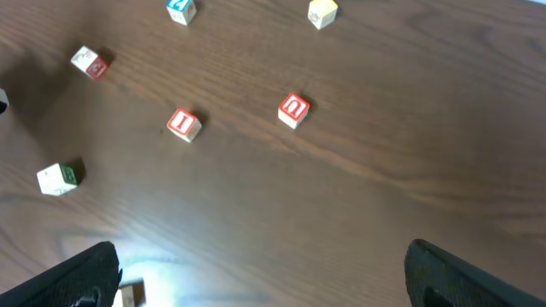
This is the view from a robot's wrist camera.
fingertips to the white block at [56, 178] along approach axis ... 25.6cm
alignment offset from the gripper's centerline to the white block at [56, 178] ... left 25.9cm / down 11.1cm
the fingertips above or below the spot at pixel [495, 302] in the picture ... above
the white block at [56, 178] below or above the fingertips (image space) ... above
